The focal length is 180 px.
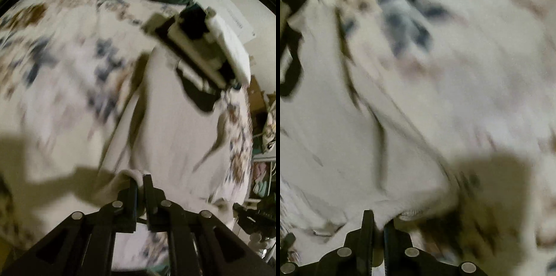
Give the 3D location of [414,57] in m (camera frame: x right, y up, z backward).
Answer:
(0.000, 0.083, -0.176)

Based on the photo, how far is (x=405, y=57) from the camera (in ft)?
0.60

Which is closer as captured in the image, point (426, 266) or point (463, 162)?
point (426, 266)

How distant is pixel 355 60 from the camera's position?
21.2cm

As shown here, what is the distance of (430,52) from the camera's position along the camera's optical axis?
0.541 feet

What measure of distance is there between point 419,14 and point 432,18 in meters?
0.02

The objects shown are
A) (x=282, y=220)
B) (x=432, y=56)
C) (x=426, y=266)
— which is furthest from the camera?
(x=282, y=220)

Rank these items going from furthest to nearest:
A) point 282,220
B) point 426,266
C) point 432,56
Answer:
point 282,220 > point 432,56 > point 426,266

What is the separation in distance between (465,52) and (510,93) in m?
0.05

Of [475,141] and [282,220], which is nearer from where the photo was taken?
[475,141]

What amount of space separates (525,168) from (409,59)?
16.0 cm

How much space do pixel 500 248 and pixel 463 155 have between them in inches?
4.82

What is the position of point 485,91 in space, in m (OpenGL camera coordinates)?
(0.064, 0.044, -0.158)

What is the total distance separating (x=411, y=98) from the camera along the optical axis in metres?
0.20

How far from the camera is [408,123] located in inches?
7.42

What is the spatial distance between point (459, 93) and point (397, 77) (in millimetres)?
71

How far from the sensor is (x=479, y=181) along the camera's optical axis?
184mm

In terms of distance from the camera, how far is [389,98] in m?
0.19

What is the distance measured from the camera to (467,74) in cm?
15.8

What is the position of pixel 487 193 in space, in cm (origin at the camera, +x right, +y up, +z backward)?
(7.8, -5.5, -18.2)

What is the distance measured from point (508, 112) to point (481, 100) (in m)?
0.03

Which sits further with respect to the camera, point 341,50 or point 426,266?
point 341,50

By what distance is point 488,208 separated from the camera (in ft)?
0.60
